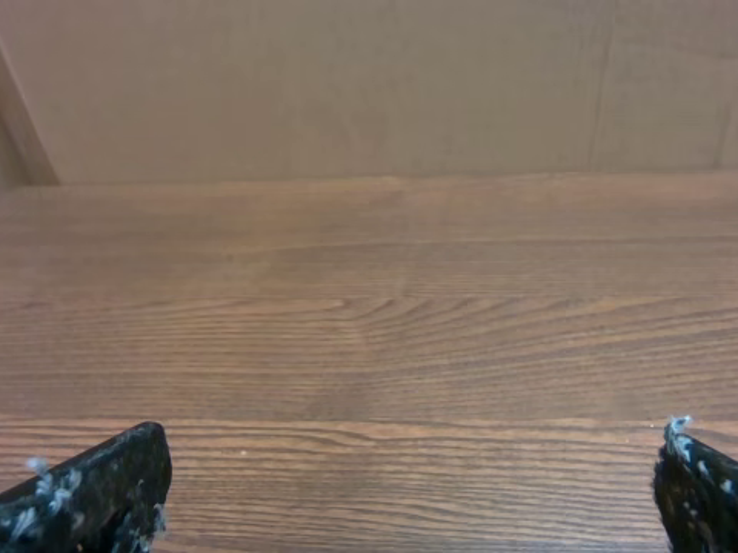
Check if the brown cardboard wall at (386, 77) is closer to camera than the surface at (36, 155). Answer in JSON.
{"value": true}
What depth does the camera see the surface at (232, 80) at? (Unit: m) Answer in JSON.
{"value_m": 0.588}
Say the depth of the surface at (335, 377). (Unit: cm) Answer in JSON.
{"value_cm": 33.5}
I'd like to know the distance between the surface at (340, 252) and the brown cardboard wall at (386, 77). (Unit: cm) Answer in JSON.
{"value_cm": 22.3}
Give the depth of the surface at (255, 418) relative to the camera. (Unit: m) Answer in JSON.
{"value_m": 0.312}
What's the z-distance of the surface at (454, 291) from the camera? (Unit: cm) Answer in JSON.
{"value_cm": 40.1}
